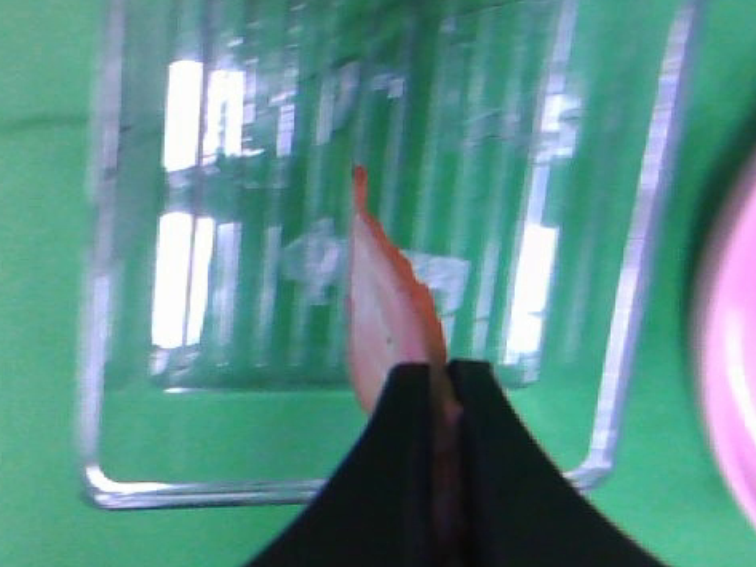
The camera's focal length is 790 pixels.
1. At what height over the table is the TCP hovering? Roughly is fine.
About 0.12 m
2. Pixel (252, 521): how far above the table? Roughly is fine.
About 0.00 m
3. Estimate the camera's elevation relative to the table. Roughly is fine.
About 0.23 m
